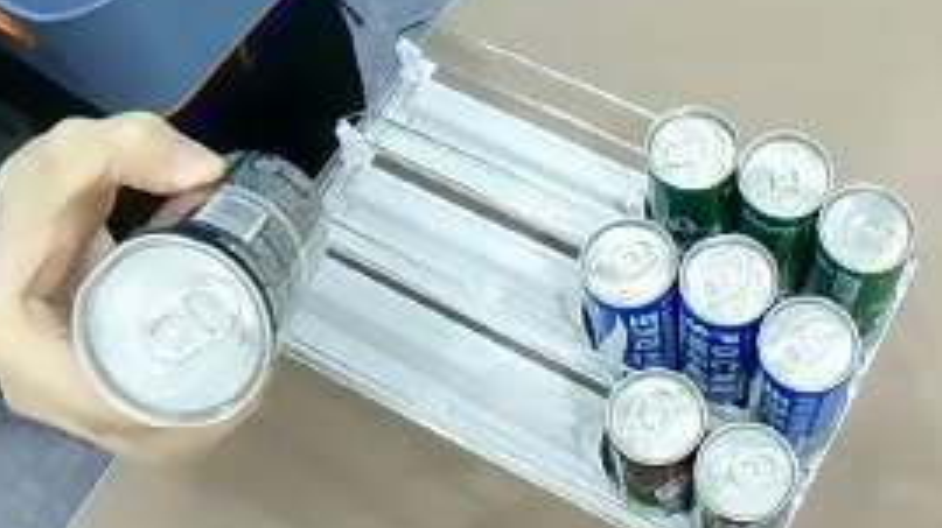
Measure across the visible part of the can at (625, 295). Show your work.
Physical span ≈ 4.5 cm
Edge pixels: (586, 295), (674, 295)
Span in pixels = 674 − 586 = 88 px
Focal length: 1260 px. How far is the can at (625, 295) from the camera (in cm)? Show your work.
Distance from the camera = focal length × physical span ÷ span in pixels = 1260 × 4.5 ÷ 88 = 64.4 cm
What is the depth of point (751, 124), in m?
0.831
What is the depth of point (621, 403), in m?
0.639
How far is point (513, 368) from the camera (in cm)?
78.1
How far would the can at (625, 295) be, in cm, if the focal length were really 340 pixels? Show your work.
Distance from the camera = focal length × physical span ÷ span in pixels = 340 × 4.5 ÷ 88 = 17.4 cm
